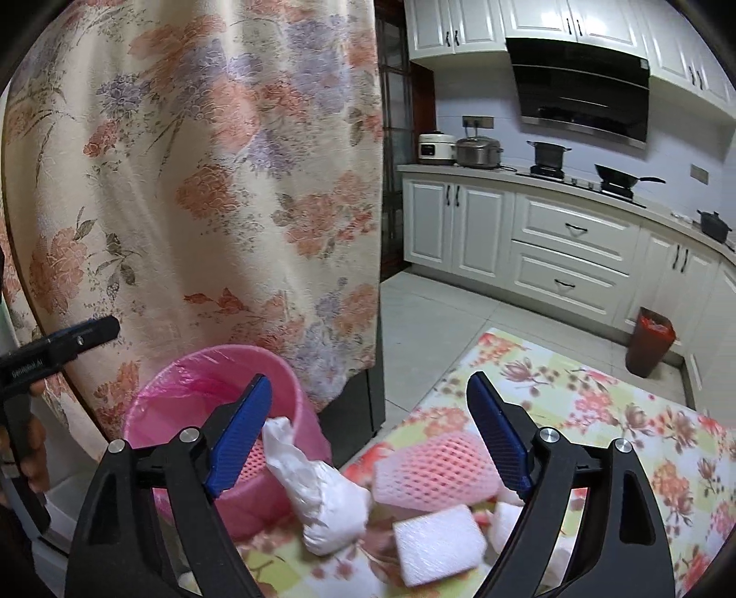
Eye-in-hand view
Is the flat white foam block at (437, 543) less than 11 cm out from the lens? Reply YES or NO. NO
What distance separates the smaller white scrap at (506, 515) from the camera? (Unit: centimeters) 17.4 cm
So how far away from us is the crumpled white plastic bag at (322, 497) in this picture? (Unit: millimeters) 193 mm
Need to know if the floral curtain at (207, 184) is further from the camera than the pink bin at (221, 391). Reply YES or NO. NO
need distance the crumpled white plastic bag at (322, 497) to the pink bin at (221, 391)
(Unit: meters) 0.267 m
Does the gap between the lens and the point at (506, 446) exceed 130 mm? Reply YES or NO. NO
